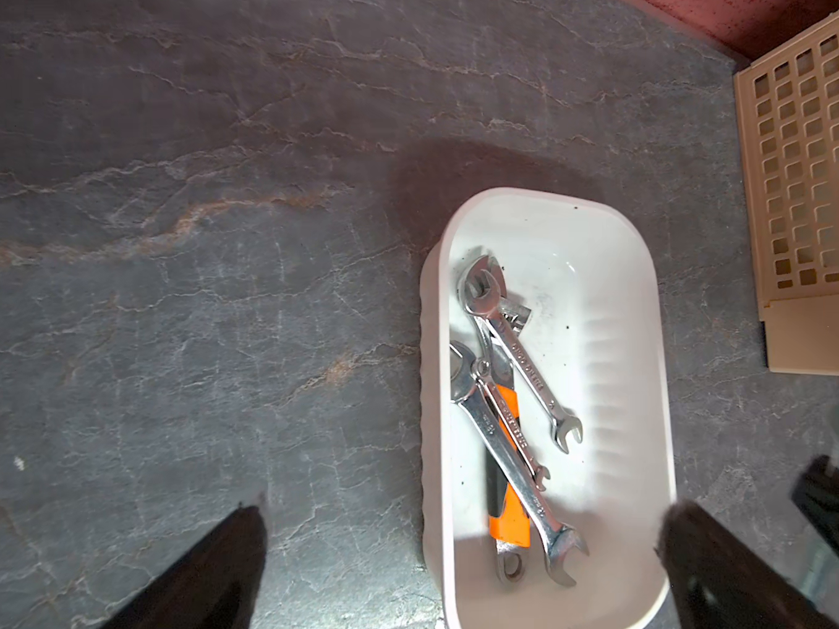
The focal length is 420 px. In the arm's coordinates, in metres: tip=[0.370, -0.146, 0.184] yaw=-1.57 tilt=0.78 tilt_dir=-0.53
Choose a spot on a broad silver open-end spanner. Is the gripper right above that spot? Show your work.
Broad silver open-end spanner: at (479, 285)
Spot straight below the gripper: (334, 429)
Gap right in the picture: about 0.088 m
Gap up in the picture: about 0.086 m
Picture right, in the arm's axes = (cos(yaw), sin(yaw)) = (cos(-1.57), sin(-1.57)) = (0.001, -1.000)
Picture up, in the arm's axes = (-sin(yaw), cos(yaw)) = (1.000, 0.001)
Move = gap right * picture right + gap up * picture up = 0.088 * (0.001, -1.000) + 0.086 * (1.000, 0.001) = (0.086, -0.088) m
Target = tip + move = (0.370, -0.146) + (0.086, -0.088) = (0.456, -0.234) m
Distance to move = sqrt(0.086^2 + (-0.088)^2) = 0.123 m
Lined up (within 0.02 m)? 0.123 >= 0.02, so no
